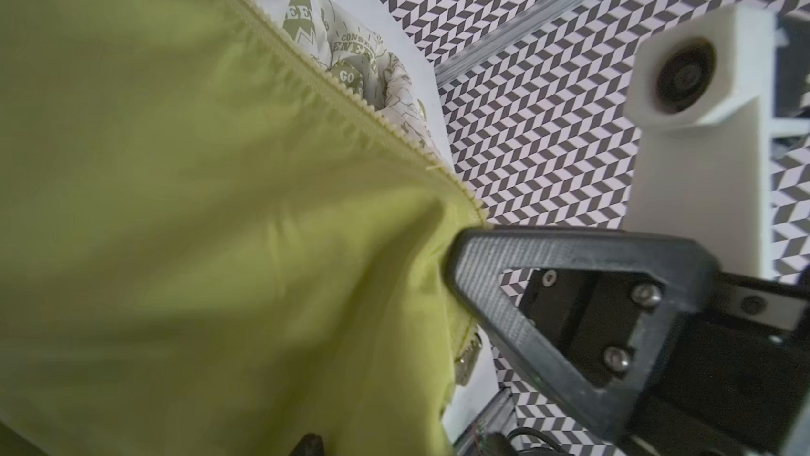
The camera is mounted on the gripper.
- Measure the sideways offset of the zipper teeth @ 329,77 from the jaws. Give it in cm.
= left 1.7
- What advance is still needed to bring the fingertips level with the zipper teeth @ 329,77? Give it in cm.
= 4.1
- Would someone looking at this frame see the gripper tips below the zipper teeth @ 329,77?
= yes
